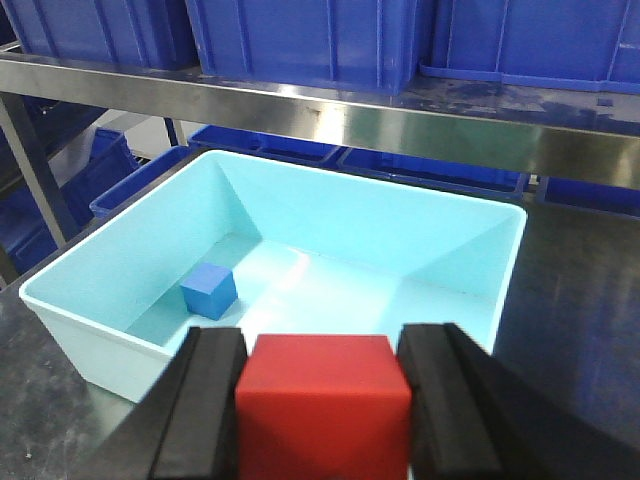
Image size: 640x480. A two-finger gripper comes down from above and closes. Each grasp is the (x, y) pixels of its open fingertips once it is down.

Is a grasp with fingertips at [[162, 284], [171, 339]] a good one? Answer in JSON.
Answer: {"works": false, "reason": "misses"}

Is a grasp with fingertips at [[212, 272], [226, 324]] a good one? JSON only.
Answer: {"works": true}

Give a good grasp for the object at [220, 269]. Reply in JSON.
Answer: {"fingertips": [[175, 292], [234, 318]]}

